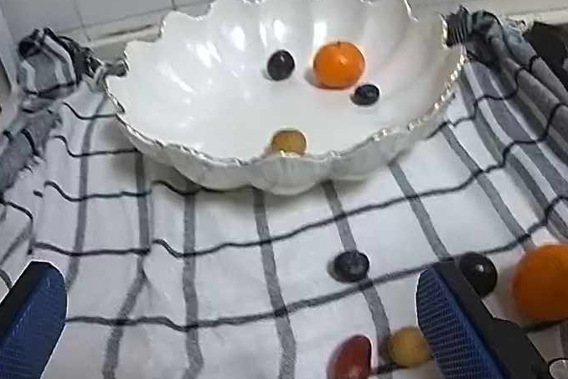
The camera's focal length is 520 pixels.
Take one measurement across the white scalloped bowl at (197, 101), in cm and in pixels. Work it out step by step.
Actual size ≈ 26.5 cm
Edges: (118, 116), (462, 61)
Apparent size = √((462 − 118)² + (116 − 61)²) = 348 px
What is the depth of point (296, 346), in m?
0.27
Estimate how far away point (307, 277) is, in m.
0.30
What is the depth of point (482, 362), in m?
0.08
